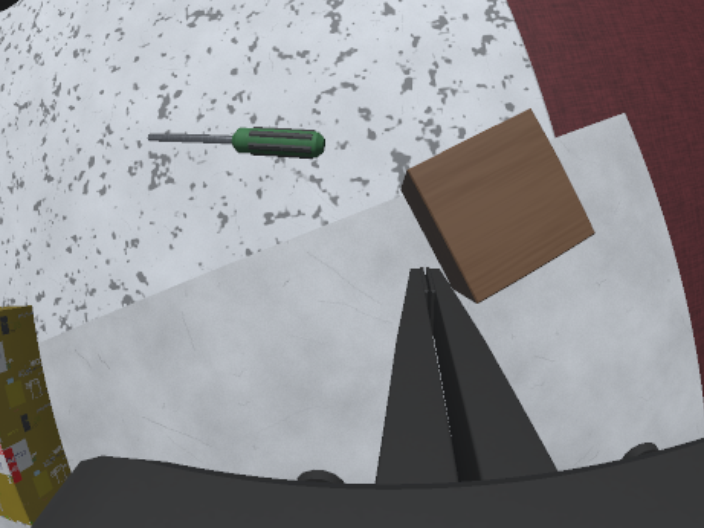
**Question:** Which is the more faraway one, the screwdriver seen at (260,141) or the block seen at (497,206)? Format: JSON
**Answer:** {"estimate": "screwdriver"}

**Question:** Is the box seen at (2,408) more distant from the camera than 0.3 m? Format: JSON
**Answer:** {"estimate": false}

